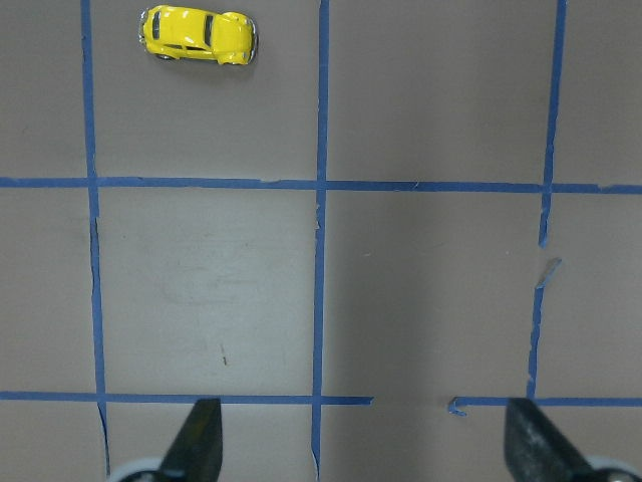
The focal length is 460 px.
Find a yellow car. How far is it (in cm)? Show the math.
Position in the image: (173, 32)
Opposite edges: (140, 29), (255, 41)
Size in pixels = √((255 - 140)² + (41 - 29)²) = 116 px
Real size ≈ 11.3 cm
Depth = focal length · real size / size in pixels = 460 · 11.3 / 116 = 44.8 cm
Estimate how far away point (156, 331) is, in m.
0.510
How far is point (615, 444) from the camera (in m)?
0.534
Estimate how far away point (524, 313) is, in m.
0.514
